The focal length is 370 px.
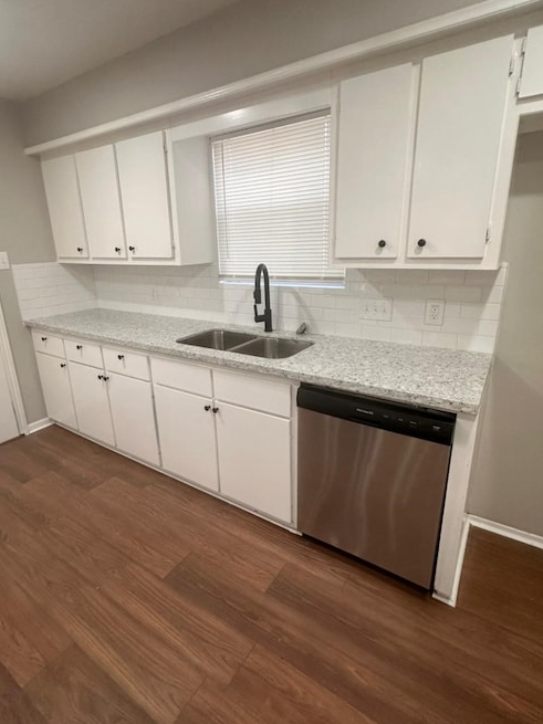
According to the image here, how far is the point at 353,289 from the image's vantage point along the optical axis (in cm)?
207

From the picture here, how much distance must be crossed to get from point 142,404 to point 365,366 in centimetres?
147

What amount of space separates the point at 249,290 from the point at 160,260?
0.63 metres

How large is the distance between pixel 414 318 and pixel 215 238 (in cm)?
144

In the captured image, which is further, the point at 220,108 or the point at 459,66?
the point at 220,108

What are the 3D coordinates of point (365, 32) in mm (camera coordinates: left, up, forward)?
(-384, 1365, 1503)

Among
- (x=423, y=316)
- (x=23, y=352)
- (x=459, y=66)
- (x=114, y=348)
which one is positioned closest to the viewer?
(x=459, y=66)

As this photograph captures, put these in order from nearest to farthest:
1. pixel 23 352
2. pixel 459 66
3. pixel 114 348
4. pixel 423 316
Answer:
pixel 459 66, pixel 423 316, pixel 114 348, pixel 23 352

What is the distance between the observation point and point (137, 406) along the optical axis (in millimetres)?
2401

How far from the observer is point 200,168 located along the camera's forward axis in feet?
7.77

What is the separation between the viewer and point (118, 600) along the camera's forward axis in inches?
64.9

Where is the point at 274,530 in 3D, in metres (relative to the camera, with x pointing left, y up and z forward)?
(-0.01, -0.92, 2.05)

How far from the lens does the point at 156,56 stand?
2039 millimetres

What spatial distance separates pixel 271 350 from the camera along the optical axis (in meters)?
2.27

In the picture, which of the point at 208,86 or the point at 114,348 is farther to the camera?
the point at 114,348

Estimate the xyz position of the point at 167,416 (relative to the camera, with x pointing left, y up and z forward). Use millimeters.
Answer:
(654, -334, 2269)

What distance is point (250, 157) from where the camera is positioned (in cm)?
230

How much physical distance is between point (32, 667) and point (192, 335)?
1.70m

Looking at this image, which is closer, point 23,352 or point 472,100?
point 472,100

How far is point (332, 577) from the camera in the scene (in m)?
1.78

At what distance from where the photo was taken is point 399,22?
144 cm

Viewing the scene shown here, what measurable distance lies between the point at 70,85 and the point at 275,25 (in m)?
1.64

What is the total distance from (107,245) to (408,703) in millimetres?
2933
